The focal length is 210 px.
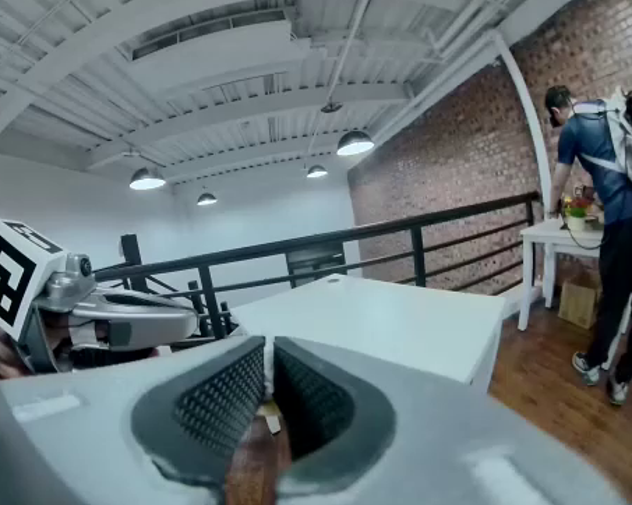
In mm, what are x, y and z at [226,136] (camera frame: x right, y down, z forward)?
(-1716, -2343, 3600)

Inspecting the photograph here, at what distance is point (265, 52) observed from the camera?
1472 mm

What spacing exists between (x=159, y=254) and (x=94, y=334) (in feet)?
19.21

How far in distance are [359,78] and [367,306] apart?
347.5 cm

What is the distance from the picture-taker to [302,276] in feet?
4.29

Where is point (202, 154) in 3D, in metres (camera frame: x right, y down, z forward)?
(-2.560, -2.296, 4.130)

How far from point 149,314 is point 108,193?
4.77 m

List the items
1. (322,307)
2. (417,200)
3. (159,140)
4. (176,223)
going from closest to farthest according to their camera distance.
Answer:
(322,307) → (159,140) → (417,200) → (176,223)

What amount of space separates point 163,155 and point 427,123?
508.4 centimetres

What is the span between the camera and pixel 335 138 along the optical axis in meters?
4.83

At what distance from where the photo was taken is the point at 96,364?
4.64 inches

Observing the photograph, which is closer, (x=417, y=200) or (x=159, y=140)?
(x=159, y=140)

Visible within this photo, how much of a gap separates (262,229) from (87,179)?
4.35 metres

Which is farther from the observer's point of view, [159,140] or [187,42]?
[159,140]

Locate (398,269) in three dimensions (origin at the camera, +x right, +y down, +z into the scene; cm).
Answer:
(189.8, 40.9, 491.2)

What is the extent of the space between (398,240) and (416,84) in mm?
3068

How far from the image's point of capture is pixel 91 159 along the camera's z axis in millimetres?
2145

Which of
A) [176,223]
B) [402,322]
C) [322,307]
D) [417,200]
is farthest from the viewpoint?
[176,223]

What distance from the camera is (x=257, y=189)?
221.16 inches

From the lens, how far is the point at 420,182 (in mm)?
3567

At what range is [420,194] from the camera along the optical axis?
3652 mm

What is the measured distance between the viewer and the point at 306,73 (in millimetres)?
2323

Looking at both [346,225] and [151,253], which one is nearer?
[151,253]
